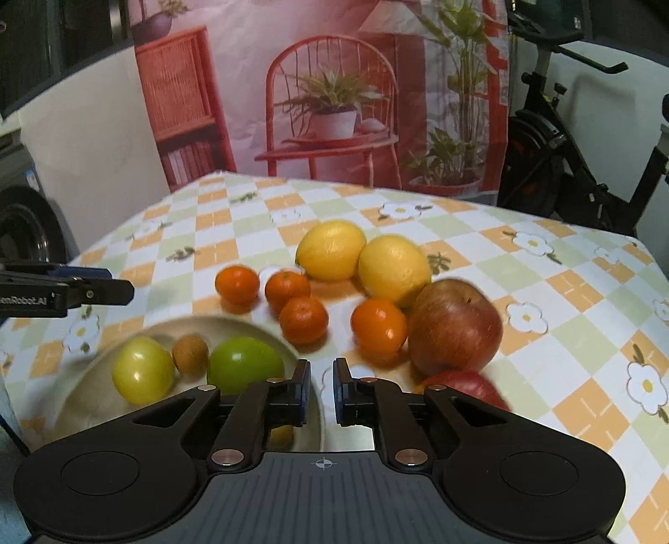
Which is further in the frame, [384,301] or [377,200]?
[377,200]

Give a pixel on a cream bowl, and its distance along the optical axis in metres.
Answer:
(250, 328), 0.216 metres

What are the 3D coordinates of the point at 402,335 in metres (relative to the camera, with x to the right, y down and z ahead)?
(0.055, 0.029, 0.203)

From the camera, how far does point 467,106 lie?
2.898 ft

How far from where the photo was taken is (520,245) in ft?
1.026

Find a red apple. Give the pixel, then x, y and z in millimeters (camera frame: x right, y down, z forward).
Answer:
[454, 326], at (75, 19, 163)

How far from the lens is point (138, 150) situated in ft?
3.178

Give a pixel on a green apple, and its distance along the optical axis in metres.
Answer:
(244,363), 0.164 metres

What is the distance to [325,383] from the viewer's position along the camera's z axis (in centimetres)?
20.8

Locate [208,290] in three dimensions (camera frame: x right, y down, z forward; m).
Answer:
(-0.115, -0.003, 0.307)

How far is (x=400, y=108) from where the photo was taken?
858 mm

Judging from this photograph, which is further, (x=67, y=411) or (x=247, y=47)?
(x=247, y=47)

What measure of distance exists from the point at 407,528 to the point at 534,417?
18.0 centimetres

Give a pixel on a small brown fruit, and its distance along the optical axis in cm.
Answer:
(190, 352), 20.4 cm

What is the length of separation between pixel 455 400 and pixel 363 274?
179 mm

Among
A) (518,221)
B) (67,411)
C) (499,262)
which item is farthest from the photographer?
(518,221)

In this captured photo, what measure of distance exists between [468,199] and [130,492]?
4.337 ft

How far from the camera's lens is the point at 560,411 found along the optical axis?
155mm

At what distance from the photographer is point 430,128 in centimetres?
91.9

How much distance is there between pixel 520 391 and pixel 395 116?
948 mm

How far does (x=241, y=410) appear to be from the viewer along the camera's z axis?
7.8 cm

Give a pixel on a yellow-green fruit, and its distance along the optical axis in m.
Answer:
(142,370), 0.181 m
